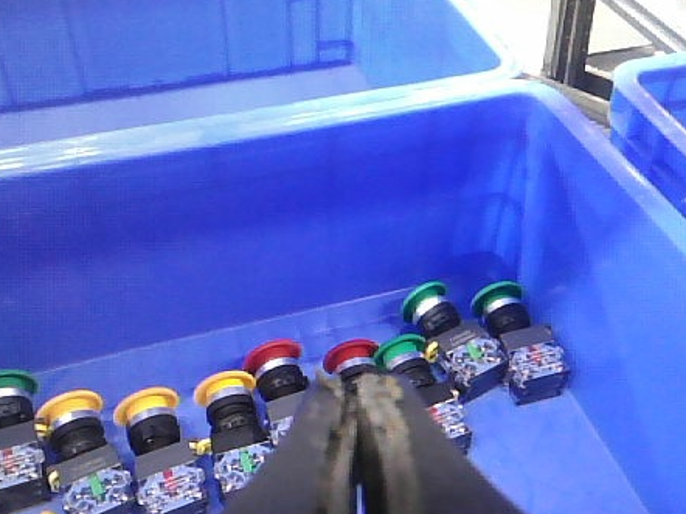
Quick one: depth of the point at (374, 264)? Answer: about 529mm
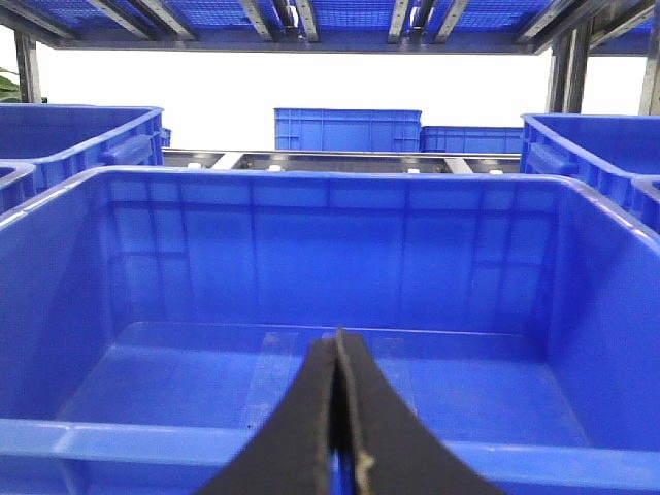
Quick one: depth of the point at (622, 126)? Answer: about 753mm
